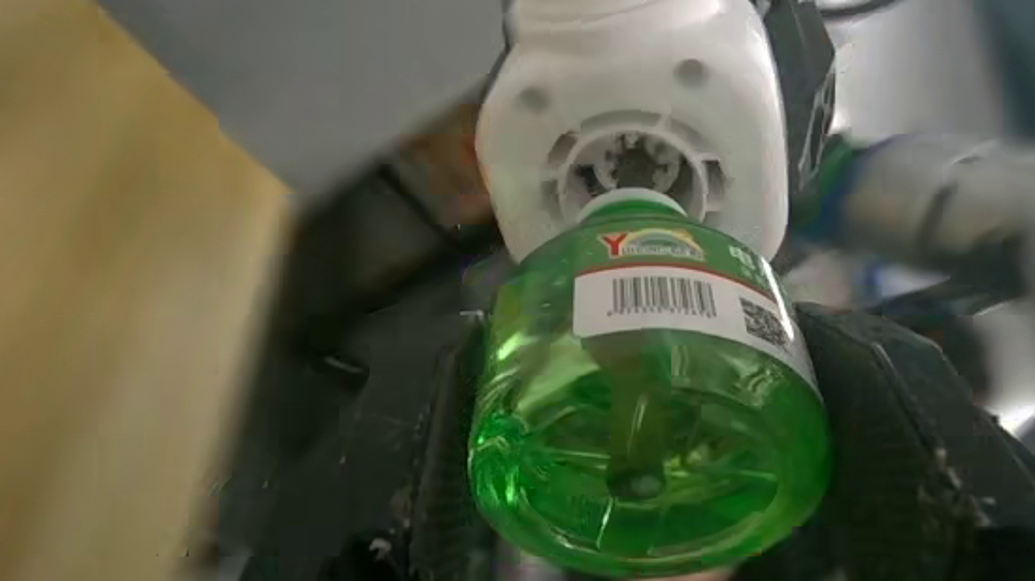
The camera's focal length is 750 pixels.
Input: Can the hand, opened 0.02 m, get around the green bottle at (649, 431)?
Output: no
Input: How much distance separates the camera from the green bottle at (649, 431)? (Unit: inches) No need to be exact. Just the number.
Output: 3
